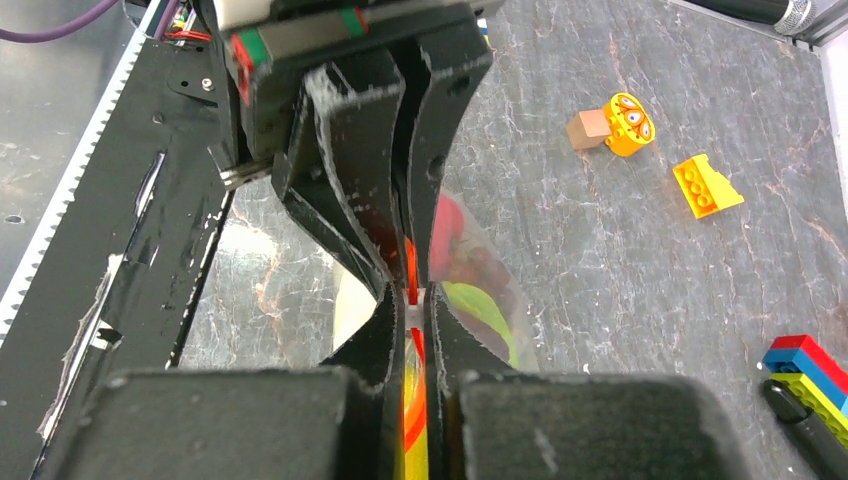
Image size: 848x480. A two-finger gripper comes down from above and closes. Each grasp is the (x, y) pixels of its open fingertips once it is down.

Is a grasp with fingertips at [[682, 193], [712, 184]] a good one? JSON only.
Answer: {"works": true}

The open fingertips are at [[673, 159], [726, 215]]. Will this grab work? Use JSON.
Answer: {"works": true}

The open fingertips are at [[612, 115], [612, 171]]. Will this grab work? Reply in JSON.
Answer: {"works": false, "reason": "misses"}

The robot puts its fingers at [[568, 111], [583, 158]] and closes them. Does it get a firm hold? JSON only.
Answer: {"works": true}

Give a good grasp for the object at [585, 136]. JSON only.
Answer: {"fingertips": [[581, 162], [584, 106]]}

